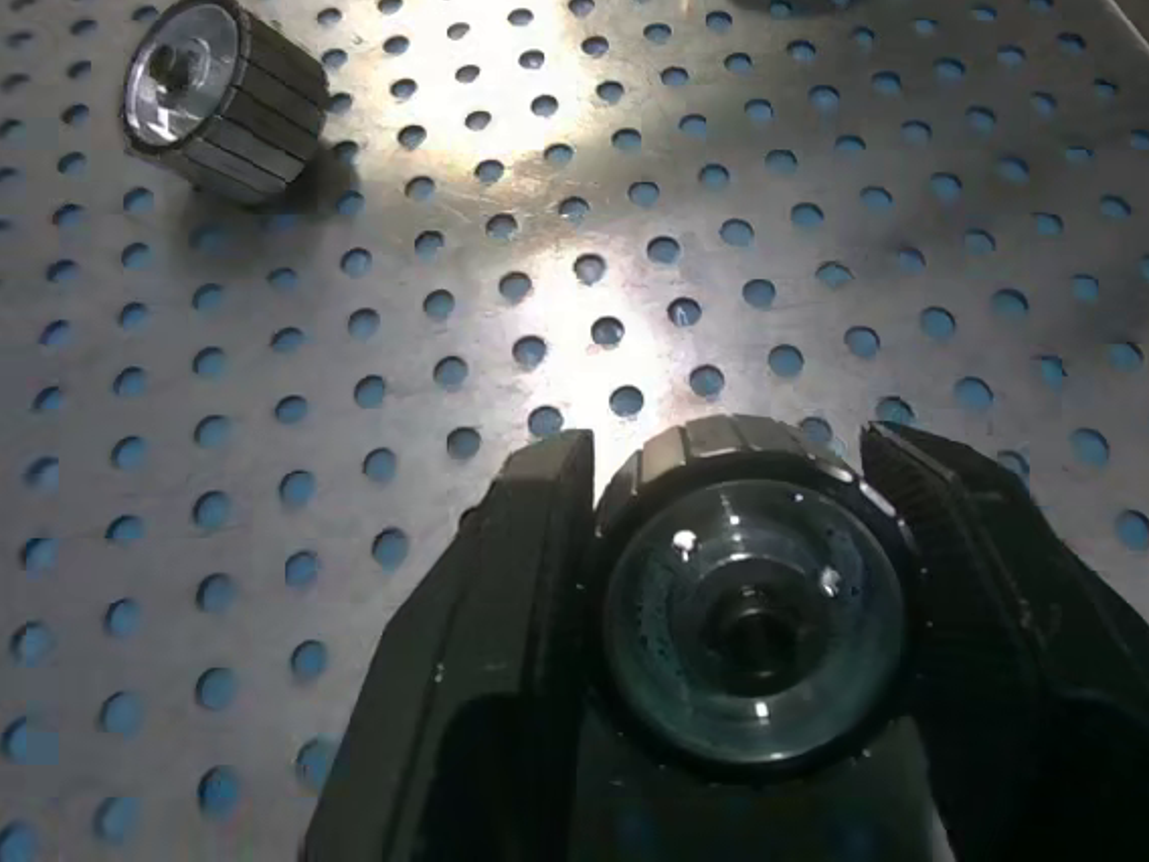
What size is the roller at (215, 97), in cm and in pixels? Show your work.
Real size ≈ 4.0 cm
Opposite edges: (139, 42), (305, 164)
Size in the image = √((305 − 139)² + (164 − 42)²) = 206 px
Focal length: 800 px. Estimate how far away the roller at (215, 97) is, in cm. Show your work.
Distance = focal length × real size ÷ size in the image = 800 × 4.0 ÷ 206 = 15.5 cm
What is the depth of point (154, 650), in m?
0.131
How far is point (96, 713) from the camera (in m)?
0.127
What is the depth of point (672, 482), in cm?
8.9
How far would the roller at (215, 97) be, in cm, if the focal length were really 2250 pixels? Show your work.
Distance = focal length × real size ÷ size in the image = 2250 × 4.0 ÷ 206 = 43.7 cm
